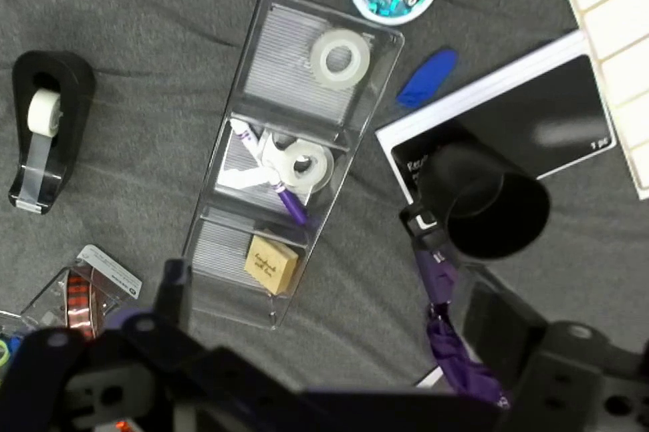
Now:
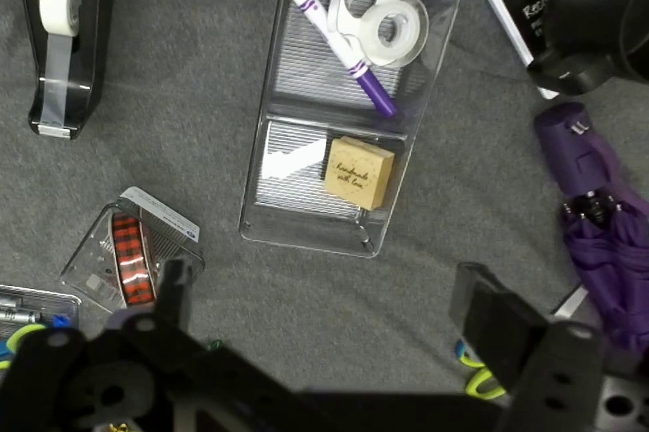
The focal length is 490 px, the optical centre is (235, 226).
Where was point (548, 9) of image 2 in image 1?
[424, 167]
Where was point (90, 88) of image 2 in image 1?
[61, 178]
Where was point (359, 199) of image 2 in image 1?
[268, 285]
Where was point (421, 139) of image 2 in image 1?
[325, 241]
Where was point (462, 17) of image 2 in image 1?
[363, 159]
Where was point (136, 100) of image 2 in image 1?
[100, 179]
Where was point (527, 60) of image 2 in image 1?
[408, 199]
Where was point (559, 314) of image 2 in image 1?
[423, 383]
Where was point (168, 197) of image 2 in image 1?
[119, 254]
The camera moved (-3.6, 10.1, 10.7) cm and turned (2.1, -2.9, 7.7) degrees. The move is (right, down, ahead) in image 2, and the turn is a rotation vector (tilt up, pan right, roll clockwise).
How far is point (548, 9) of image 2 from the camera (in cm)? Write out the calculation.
Match in image 1: (424, 167)
Lens distortion: small
Corrected for the turn = (424, 167) rotated by (-2.1, 2.9, -7.7) degrees = (443, 157)
Disparity in y = 157 − 9 = 148 px
Pixels from centre = 157 − 226 = -69 px
Depth = (focal length × move down − pixels from centre × move ahead) ÷ disparity = (490 × 10.1 − (-69) × 10.7) ÷ 148 = (4949 − (-738.3)) ÷ 148 = 5687.3 ÷ 148 = 38.4 cm
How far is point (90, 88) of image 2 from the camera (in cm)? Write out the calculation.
Match in image 1: (61, 178)
Lens distortion: small
Corrected for the turn = (61, 178) rotated by (-2.1, 2.9, -7.7) degrees = (85, 218)
Disparity in y = 218 − 88 = 130 px
Pixels from centre = 218 − 226 = -8 px
Depth = (focal length × move down − pixels from centre × move ahead) ÷ disparity = (490 × 10.1 − (-8) × 10.7) ÷ 130 = (4949 − (-85.6)) ÷ 130 = 5034.6 ÷ 130 = 38.7 cm
